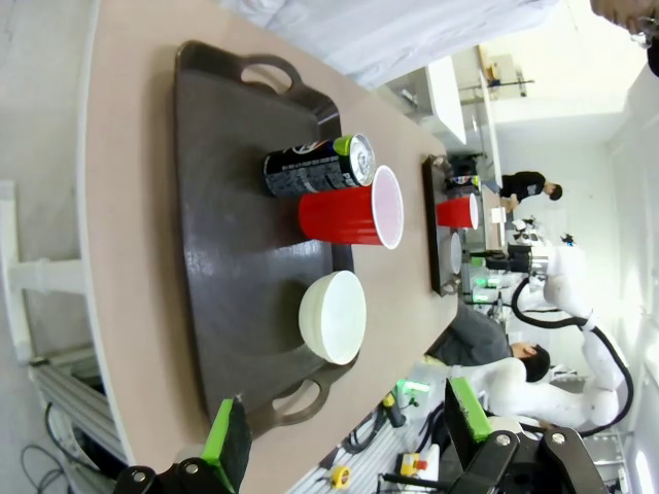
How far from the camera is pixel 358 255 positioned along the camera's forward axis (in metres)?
0.584

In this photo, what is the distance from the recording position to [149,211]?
11.64 inches

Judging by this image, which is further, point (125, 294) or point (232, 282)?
point (232, 282)

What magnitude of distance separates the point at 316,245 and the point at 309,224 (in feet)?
0.172

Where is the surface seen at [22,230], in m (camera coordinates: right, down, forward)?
(-0.844, -0.071, 0.814)

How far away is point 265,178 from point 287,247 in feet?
0.286

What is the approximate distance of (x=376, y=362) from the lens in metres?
0.619

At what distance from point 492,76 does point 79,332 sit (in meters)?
4.338

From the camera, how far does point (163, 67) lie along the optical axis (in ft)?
0.984

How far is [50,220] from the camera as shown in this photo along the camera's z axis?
0.892m

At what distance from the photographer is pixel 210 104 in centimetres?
34.8

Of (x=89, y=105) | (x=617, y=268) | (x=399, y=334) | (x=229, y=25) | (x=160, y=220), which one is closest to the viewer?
(x=89, y=105)

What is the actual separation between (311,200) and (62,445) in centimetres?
104.1

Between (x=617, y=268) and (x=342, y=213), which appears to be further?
(x=617, y=268)

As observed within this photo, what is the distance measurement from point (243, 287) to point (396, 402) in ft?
2.128

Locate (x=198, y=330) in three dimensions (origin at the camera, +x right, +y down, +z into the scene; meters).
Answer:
(-0.116, 0.071, 0.334)

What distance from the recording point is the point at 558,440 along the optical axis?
79 millimetres

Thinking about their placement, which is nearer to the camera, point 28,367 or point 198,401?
point 198,401

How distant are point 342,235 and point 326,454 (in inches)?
12.63

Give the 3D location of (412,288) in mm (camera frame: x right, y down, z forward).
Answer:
(196, 72, 788)

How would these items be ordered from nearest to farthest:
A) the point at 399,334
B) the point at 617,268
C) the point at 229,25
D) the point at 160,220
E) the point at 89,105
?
the point at 89,105
the point at 160,220
the point at 229,25
the point at 399,334
the point at 617,268

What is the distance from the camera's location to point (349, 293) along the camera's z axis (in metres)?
0.442

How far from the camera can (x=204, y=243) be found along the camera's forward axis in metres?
0.347
